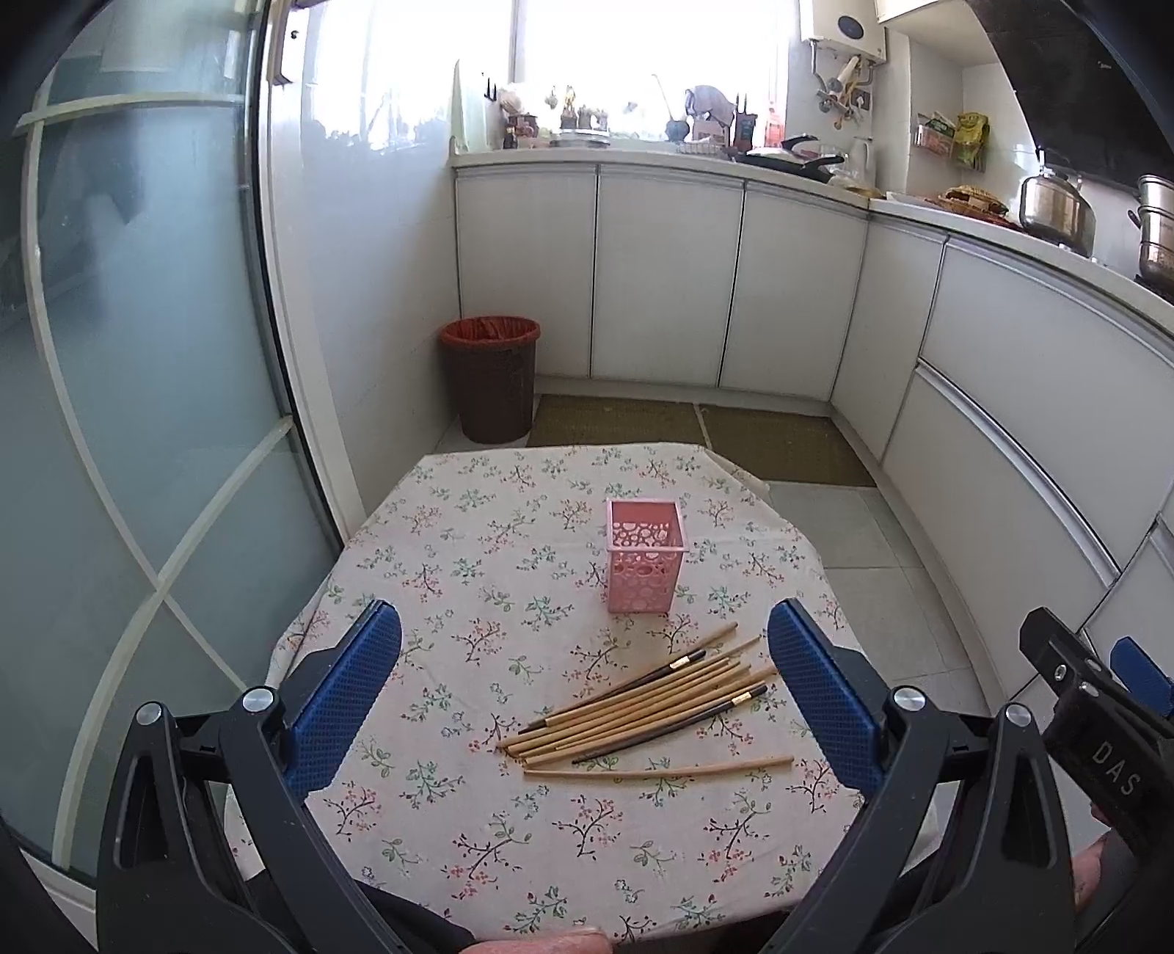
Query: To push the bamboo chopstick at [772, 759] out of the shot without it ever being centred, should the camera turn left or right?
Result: Left.
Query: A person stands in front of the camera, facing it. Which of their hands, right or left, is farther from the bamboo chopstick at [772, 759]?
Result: Right.
